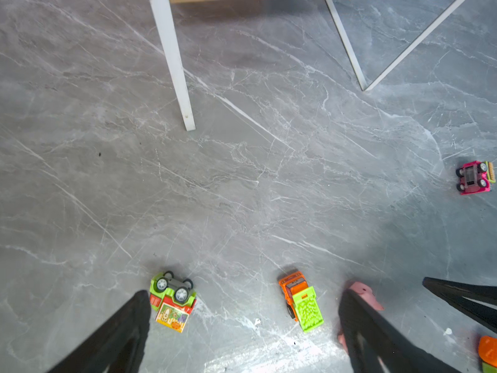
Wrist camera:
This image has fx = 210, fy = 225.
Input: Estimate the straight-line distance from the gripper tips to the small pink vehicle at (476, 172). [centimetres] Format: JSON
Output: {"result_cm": 39.8}
